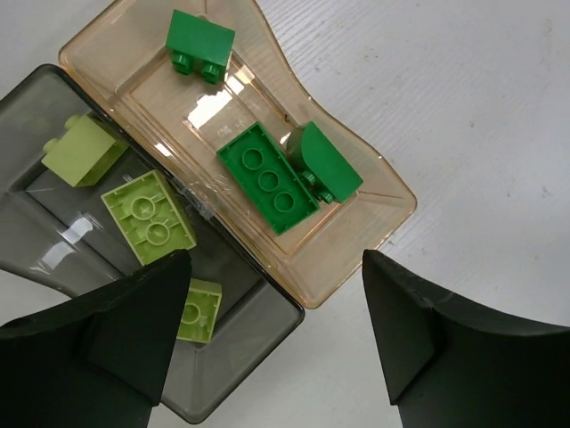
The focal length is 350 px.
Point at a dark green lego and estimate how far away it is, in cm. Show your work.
Position in the image: (199, 44)
Edges: (167, 38), (229, 58)
Apparent size = √((229 − 167)² + (58 − 38)²) = 65 px
Actual size ≈ 3.1 cm
Distance = focal length × actual size ÷ apparent size = 350 × 3.1 ÷ 65 = 16.7 cm
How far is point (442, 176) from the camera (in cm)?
25.1
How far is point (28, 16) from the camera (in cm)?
18.6
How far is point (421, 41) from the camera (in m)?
0.234
